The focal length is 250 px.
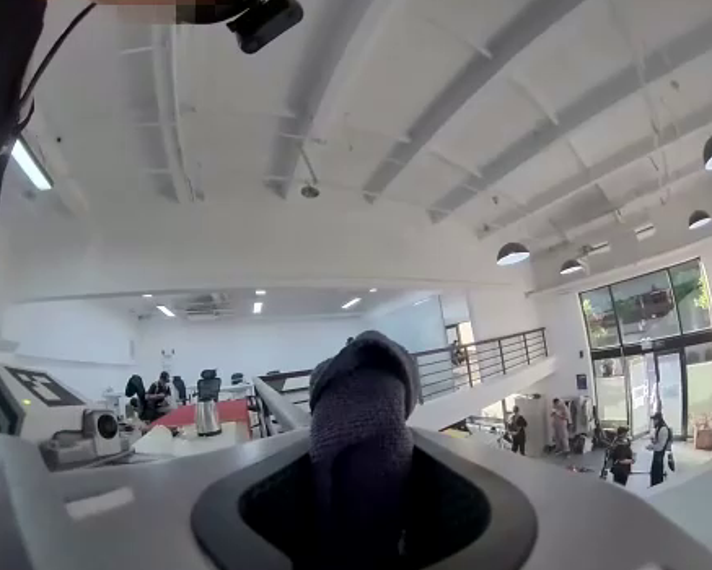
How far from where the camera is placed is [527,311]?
5756 mm

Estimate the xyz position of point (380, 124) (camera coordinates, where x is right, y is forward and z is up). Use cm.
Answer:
(26.8, 267.1, 190.8)

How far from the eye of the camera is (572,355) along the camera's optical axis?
4901 millimetres

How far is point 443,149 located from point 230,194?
9.683 ft

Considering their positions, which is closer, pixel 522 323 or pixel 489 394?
pixel 489 394

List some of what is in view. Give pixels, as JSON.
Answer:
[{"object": "cloth", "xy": [359, 424]}]

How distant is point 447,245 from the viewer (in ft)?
15.540

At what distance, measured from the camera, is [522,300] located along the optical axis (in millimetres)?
5708

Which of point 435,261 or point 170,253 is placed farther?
point 435,261

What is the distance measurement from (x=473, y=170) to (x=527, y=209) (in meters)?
1.602

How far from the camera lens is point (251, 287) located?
3082 millimetres

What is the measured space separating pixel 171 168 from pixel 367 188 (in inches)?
104.71

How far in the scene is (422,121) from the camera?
8.666 ft

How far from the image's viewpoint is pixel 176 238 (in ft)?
9.095

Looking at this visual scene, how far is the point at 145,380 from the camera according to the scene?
18.871 feet

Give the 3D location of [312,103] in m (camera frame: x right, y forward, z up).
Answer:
(-0.438, 2.131, 1.774)

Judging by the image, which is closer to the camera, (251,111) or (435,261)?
(251,111)

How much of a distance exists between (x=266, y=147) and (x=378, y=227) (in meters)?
2.145
